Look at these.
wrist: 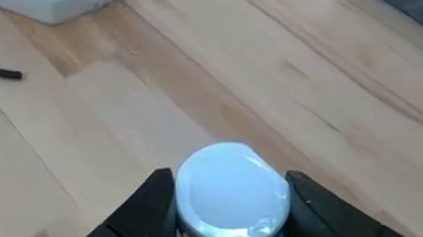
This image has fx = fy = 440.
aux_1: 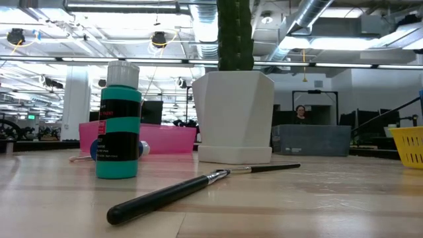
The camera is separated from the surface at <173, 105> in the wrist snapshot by 11.1 in.
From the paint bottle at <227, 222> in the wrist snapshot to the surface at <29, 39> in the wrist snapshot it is 10.1 in.
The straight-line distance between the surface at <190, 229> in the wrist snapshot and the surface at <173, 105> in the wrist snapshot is 7.6 in.
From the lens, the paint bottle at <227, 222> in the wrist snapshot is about 3.7 in away.
